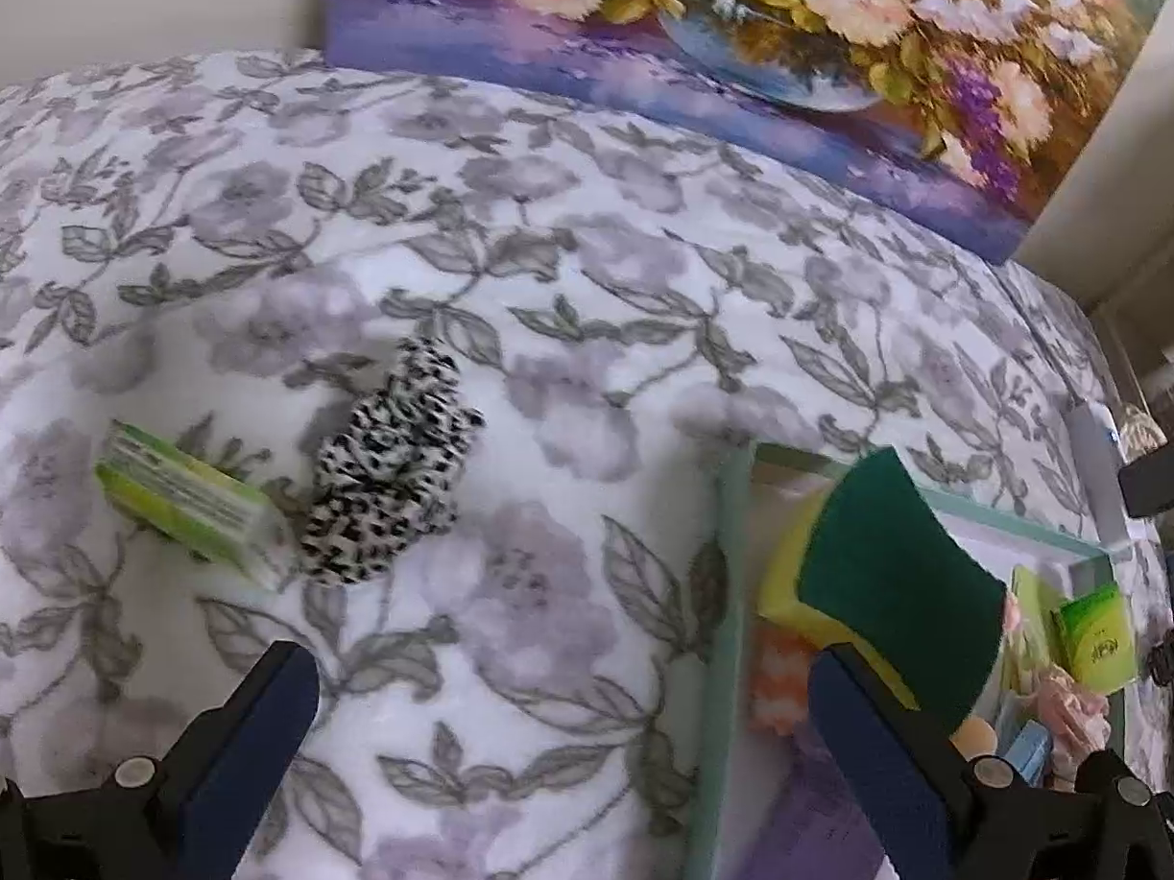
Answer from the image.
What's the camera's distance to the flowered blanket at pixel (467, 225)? 27.6 cm
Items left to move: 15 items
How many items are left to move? 15 items
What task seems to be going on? sorting small items into or out of a box
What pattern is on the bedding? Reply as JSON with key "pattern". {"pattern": "floral"}
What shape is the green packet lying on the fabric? a rectangular block
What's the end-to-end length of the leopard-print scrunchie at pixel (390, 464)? 7.7 cm
